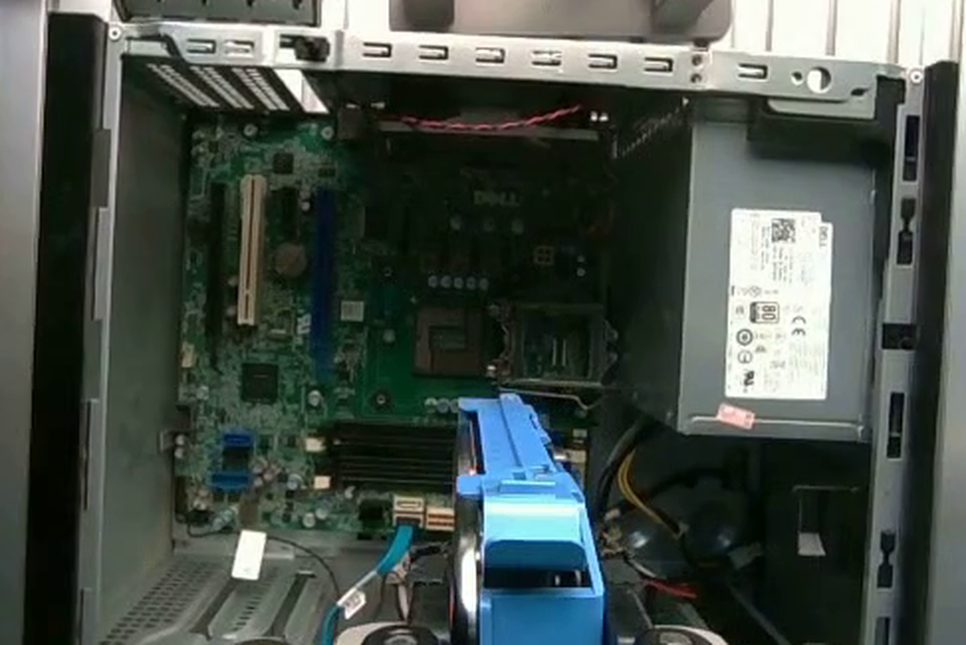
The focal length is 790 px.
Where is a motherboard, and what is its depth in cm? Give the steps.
Position in the image: (377, 276)
Edge pixels: (182, 319), (611, 338)
Apparent size = √((611 − 182)² + (338 − 319)²) = 429 px
Physical size ≈ 24.8 cm
Distance = focal length × physical size / apparent size = 790 × 24.8 / 429 = 45.7 cm
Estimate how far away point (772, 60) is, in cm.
30.6
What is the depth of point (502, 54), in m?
0.306
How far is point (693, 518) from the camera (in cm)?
47.2
